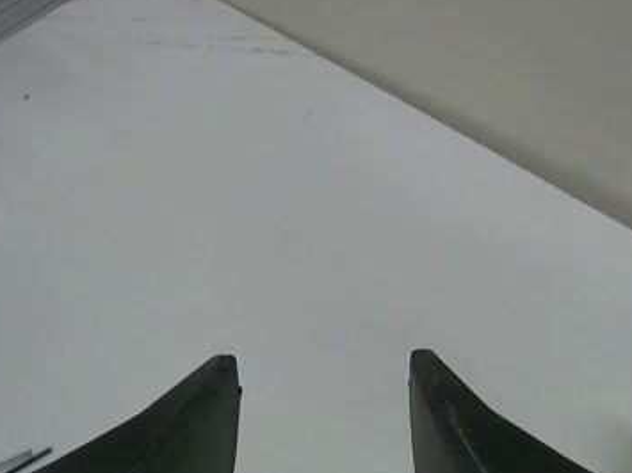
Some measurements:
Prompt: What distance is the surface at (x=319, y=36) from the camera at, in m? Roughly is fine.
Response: 0.66 metres

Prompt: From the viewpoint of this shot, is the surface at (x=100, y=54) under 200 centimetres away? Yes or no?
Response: yes

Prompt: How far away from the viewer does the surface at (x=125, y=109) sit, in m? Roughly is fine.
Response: 0.63 metres

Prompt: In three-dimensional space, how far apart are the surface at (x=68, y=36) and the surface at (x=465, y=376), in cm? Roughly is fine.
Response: 50 centimetres

